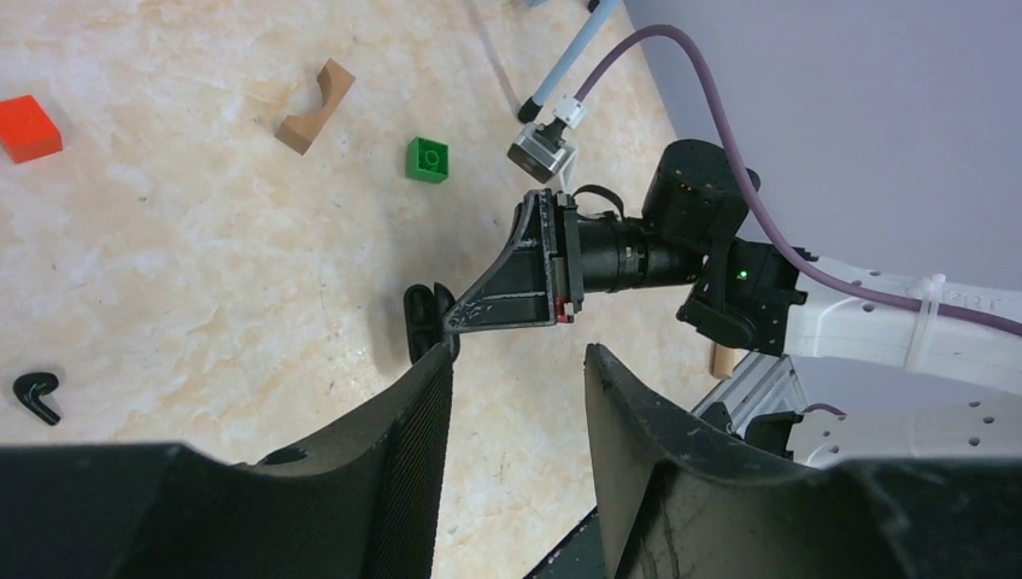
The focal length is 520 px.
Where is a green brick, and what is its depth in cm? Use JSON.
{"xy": [427, 151], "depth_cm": 45.8}
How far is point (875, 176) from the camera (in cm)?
64.6
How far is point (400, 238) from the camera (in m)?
0.451
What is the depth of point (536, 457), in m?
0.495
